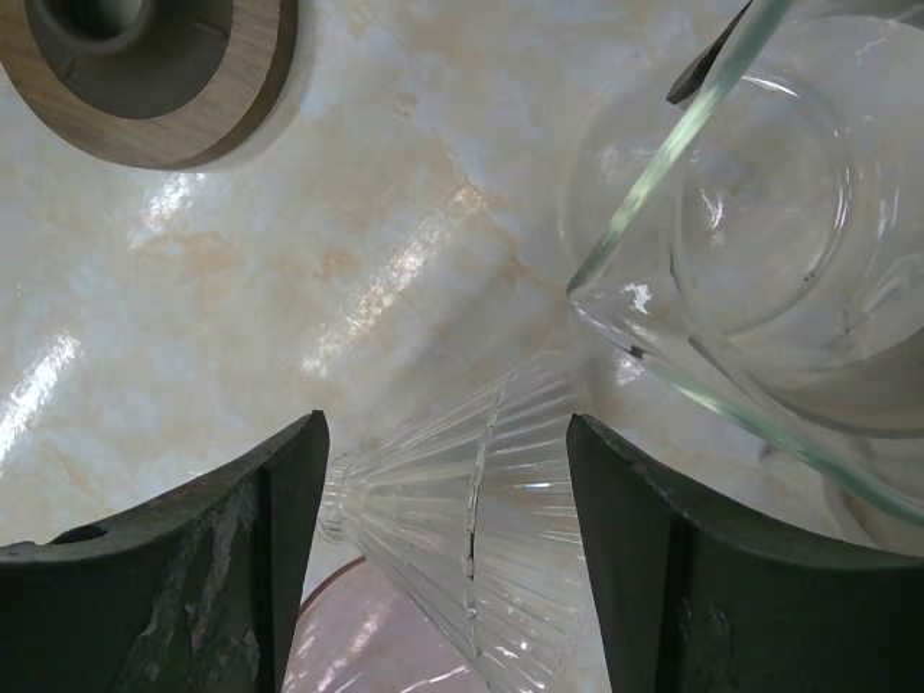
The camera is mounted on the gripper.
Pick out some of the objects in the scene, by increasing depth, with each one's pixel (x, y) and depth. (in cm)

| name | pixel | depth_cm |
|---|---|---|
| round wooden candle holder | [182, 84] | 17.4 |
| pink plate | [355, 633] | 22.9 |

